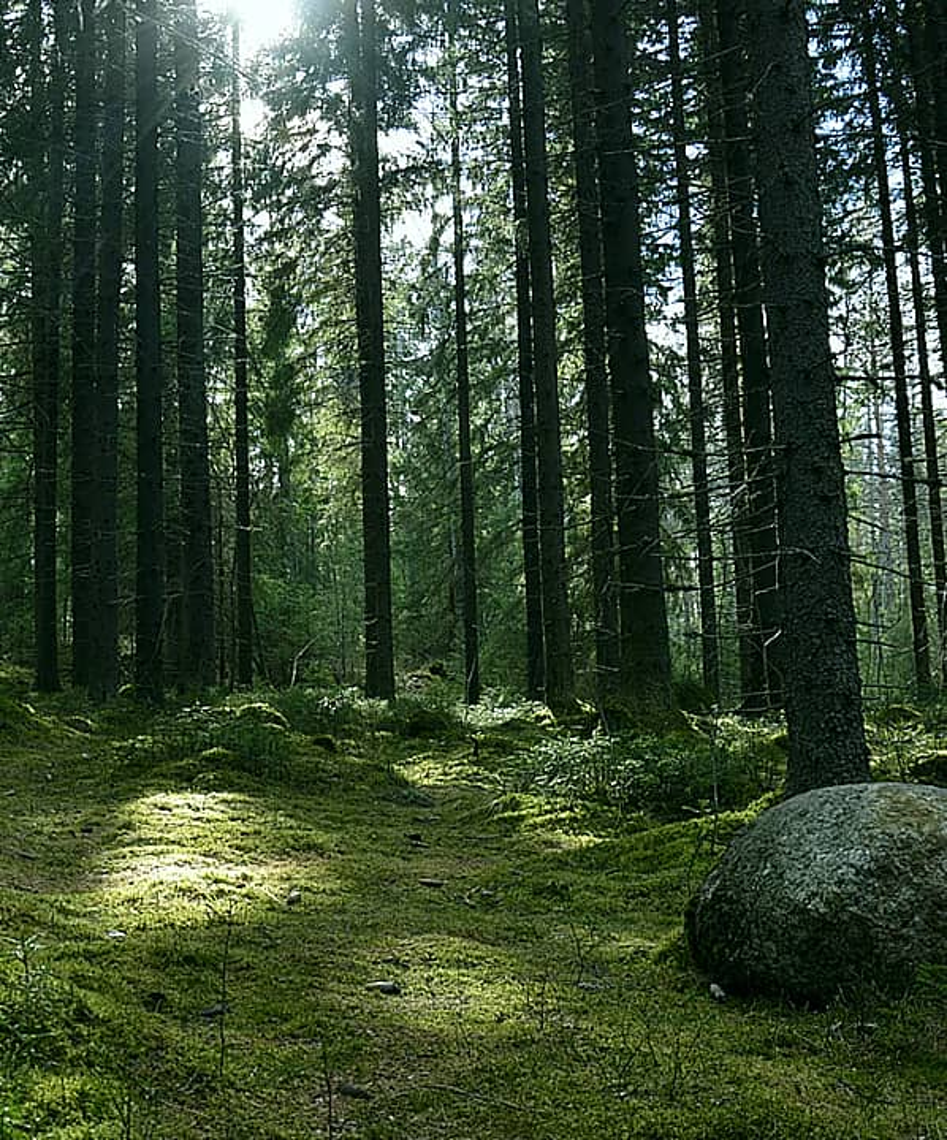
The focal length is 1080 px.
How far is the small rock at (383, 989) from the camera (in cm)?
462.9
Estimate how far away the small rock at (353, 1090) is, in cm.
357.7
